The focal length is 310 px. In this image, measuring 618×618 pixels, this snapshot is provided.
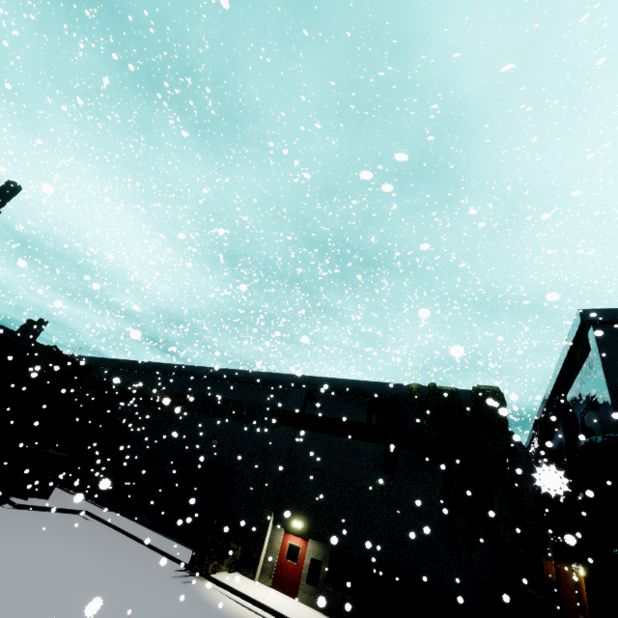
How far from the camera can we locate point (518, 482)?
14375 mm

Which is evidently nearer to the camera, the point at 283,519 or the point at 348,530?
the point at 348,530

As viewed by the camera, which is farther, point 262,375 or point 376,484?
point 262,375

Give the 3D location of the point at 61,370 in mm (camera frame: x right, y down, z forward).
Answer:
(-18486, 4576, 23062)

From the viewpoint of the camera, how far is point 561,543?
2530 cm

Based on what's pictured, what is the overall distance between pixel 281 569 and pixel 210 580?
3429 millimetres

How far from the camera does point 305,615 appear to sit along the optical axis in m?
12.9

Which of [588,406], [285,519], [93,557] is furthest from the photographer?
[588,406]

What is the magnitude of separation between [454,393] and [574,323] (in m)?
7.62

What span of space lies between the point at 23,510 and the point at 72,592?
10.4m

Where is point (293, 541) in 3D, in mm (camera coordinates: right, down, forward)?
(-817, 11913, 15852)

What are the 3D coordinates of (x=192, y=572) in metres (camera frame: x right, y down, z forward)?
(-5.51, 12.46, 14.63)

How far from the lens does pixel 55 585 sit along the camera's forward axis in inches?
391

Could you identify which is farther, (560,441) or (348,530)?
(560,441)

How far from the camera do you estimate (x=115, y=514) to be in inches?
809

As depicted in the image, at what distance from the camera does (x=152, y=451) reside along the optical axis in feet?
74.3

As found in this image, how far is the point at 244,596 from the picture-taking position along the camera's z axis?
13.2m

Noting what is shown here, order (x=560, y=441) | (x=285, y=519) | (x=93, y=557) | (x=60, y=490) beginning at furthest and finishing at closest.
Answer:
(x=560, y=441)
(x=60, y=490)
(x=285, y=519)
(x=93, y=557)

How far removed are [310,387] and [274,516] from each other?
7.29 meters

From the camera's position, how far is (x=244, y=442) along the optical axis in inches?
794

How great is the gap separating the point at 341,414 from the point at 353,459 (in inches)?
101

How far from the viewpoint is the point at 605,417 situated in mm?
15688

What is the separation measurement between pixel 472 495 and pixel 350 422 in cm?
673
